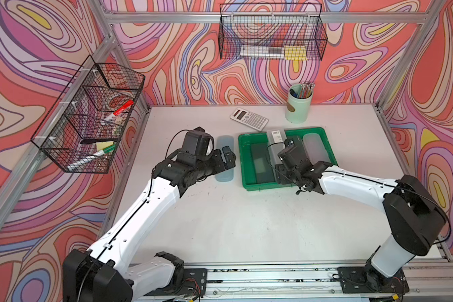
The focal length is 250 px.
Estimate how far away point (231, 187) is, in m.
0.96
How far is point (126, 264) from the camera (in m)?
0.42
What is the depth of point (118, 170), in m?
1.03
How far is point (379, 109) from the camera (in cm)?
127.3
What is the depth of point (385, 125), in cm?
120.9
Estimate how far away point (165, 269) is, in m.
0.61
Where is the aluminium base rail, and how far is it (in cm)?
(236, 290), 74.0 cm
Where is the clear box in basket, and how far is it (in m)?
(272, 51), 0.836 m
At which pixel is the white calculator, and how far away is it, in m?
(256, 121), 1.150 m
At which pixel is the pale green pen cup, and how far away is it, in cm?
(297, 110), 109.3 cm
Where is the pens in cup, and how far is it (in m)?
(306, 88), 1.063 m
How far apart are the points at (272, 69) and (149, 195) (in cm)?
80.2
